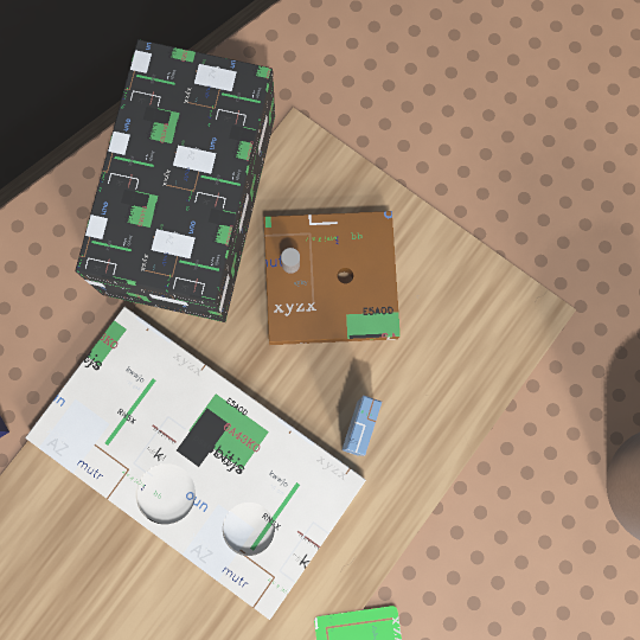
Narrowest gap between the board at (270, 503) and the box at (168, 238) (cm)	0.6
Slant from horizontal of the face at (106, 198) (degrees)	0
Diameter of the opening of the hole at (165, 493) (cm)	3.8
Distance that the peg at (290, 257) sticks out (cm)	2.1
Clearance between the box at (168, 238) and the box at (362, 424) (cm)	10.3
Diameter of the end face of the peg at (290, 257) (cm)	1.2
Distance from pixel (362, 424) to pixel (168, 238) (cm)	16.0
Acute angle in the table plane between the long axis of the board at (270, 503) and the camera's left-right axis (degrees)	35
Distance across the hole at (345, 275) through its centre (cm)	1.1
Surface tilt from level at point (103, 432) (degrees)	0
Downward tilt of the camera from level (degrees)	81
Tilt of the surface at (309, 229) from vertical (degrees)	90
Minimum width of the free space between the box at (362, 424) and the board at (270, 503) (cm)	0.7
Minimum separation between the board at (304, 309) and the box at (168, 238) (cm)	1.0
